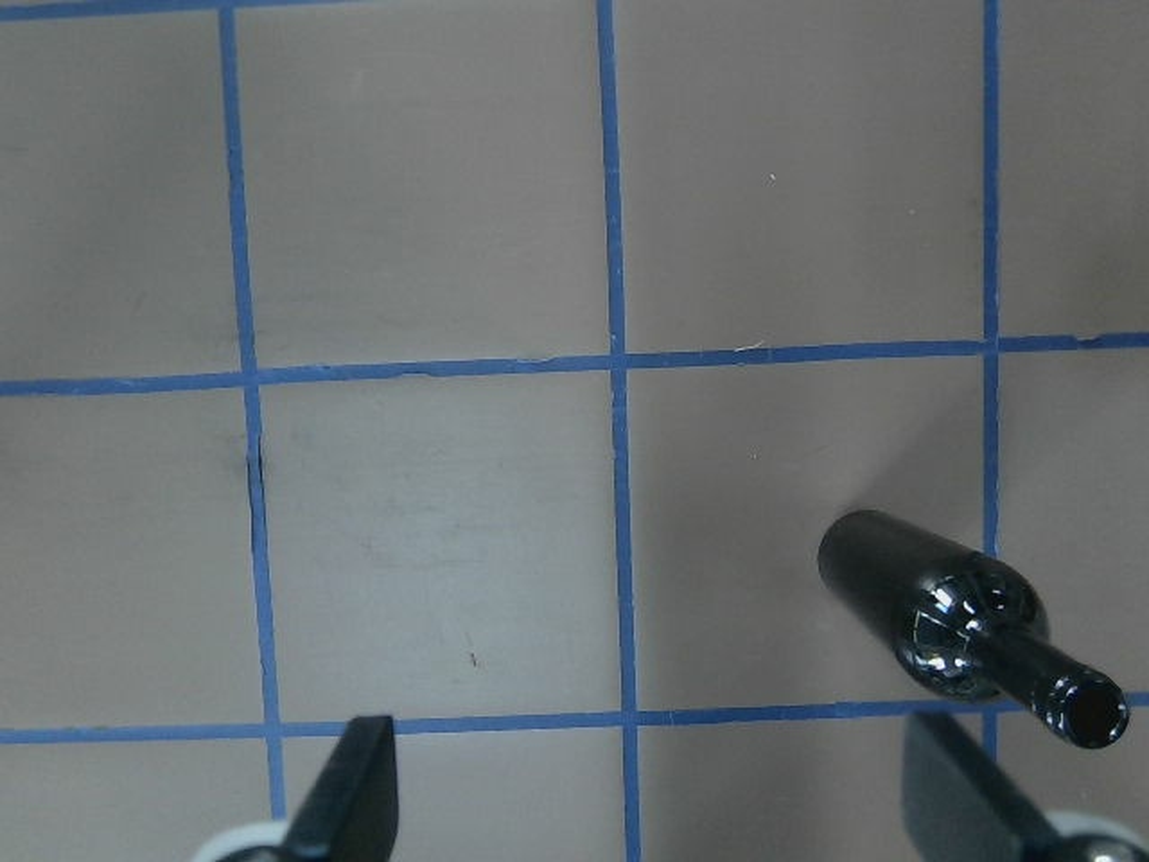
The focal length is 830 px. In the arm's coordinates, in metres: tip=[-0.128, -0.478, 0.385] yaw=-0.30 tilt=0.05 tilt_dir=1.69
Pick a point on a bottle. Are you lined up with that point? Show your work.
Bottle: at (959, 618)
Going straight down, the gripper lands at: (610, 484)
Offset right in the image ≈ 0.154 m
Offset up in the image ≈ -0.041 m
Image right, in the arm's axes = (cos(yaw), sin(yaw)) = (cos(-0.30), sin(-0.30)) = (0.955, -0.296)
Image up, in the arm's axes = (-sin(yaw), cos(yaw)) = (0.296, 0.955)
Move = offset right * image right + offset up * image up = 0.154 * (0.955, -0.296) + (-0.041) * (0.296, 0.955) = (0.135, -0.085) m
Target = tip + move = (-0.128, -0.478) + (0.135, -0.085) = (0.007, -0.563) m
Length of the move = sqrt(0.135^2 + (-0.085)^2) = 0.160 m
Lined up (within 0.02 m)? 0.160 >= 0.02, so no
